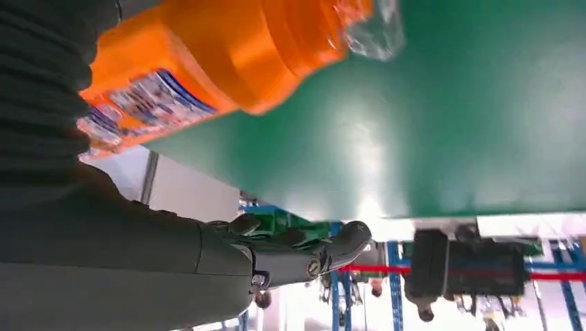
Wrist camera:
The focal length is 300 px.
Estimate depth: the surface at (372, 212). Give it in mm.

approx. 724 millimeters

